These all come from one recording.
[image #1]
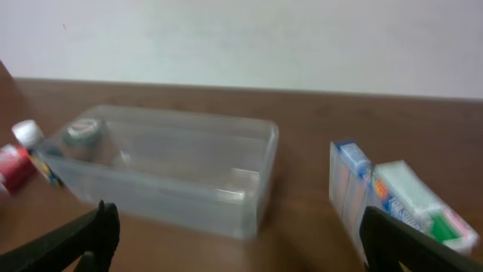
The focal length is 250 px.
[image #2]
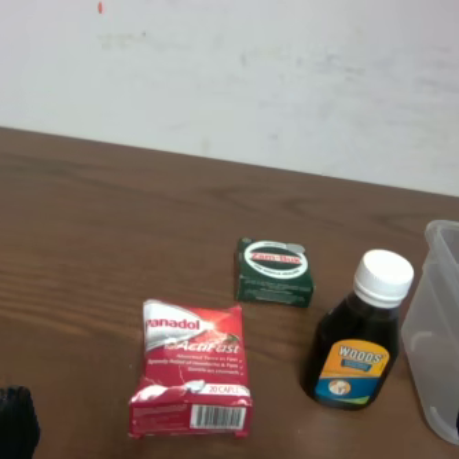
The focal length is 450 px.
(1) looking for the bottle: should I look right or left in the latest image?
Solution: right
